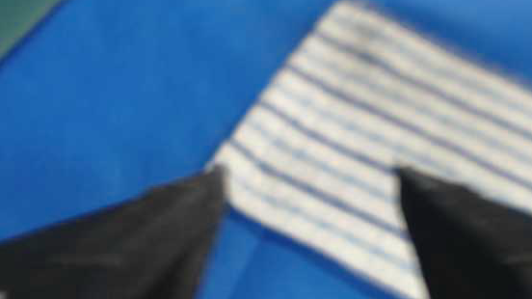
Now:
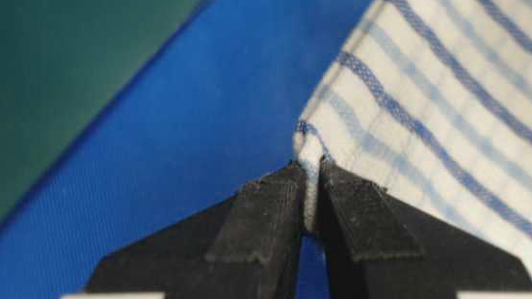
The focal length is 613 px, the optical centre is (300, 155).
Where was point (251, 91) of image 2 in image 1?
[116, 47]
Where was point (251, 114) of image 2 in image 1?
[115, 64]
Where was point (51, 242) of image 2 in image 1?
out of view
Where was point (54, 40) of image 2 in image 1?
out of view
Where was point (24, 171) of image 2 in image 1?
out of view
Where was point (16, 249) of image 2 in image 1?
out of view
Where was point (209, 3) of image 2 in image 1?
out of view
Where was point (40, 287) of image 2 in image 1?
out of view
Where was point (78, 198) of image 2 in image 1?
out of view
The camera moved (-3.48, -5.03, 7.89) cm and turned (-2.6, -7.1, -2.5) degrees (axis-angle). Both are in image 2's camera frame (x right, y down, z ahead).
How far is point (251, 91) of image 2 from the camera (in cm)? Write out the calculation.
Same point in image 1: (116, 47)
Lens distortion: small
Corrected for the turn = (116, 47) rotated by (2.6, 7.1, 2.5) degrees = (200, 15)
Shift in y = 15 − 91 = -76 px
Pixels from centre = 15 − 155 = -140 px
Depth = (focal length × move down − pixels from centre × move ahead) ÷ shift = (613 × (-5.03) − (-140) × 7.89) ÷ (-76) = (-3083.39 − (-1104.6)) ÷ (-76) = -1978.79 ÷ (-76) = 26.0 cm
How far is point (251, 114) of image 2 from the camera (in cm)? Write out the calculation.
Same point in image 1: (115, 64)
Lens distortion: small
Corrected for the turn = (115, 64) rotated by (2.6, 7.1, 2.5) degrees = (199, 32)
Shift in y = 32 − 114 = -82 px
Pixels from centre = 32 − 155 = -123 px
Depth = (focal length × move down − pixels from centre × move ahead) ÷ shift = (613 × (-5.03) − (-123) × 7.89) ÷ (-82) = (-3083.39 − (-970.47)) ÷ (-82) = -2112.92 ÷ (-82) = 25.8 cm
